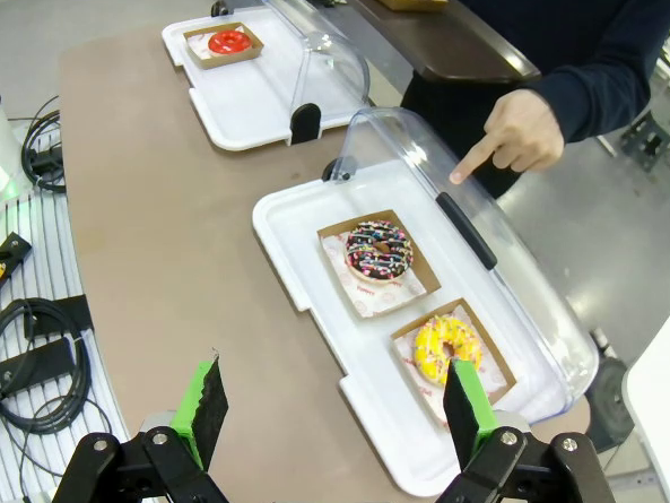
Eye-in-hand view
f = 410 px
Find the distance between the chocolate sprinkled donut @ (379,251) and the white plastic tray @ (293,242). About 12.0 centimeters apart.
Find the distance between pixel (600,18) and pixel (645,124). About 320.7 centimeters apart.
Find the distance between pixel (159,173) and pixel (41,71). About 209.5 centimeters apart.
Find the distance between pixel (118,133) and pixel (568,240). About 221.0 centimeters apart.
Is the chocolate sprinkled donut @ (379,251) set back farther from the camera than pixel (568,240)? No.
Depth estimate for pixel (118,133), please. Pixel (118,133) sits about 62.6 centimeters away.
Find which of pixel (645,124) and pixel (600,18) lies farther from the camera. Pixel (645,124) is further.
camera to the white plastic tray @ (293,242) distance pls Roughly 56.9 centimeters.
